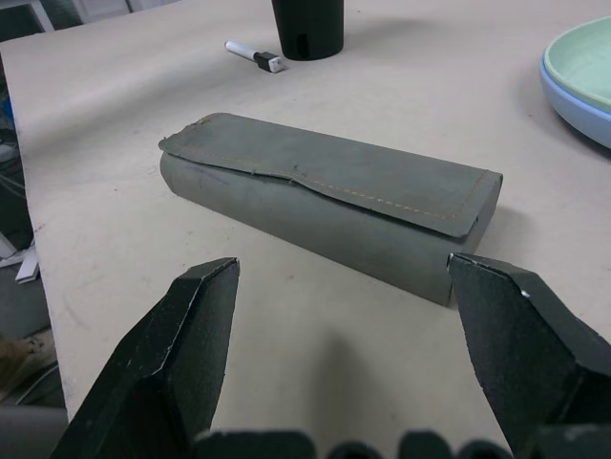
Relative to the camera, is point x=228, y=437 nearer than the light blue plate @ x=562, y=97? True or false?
true
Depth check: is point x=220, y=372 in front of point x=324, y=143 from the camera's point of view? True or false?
true
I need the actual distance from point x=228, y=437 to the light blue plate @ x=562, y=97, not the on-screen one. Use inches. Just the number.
8.3
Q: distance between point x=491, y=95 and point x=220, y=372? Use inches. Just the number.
9.6
